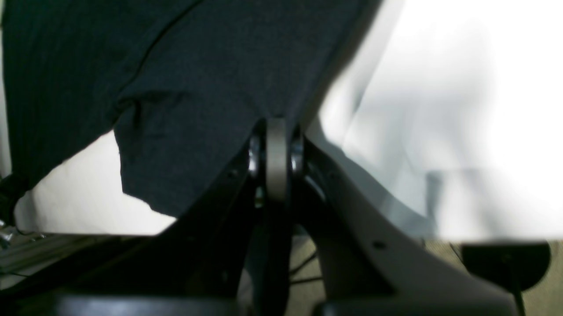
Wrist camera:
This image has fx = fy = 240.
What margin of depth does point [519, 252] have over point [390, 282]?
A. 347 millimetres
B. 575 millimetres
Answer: B.
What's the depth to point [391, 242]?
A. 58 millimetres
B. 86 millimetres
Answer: A.
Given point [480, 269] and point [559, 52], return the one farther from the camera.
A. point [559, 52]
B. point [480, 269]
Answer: B.
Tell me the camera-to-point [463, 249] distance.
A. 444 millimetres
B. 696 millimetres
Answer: B.
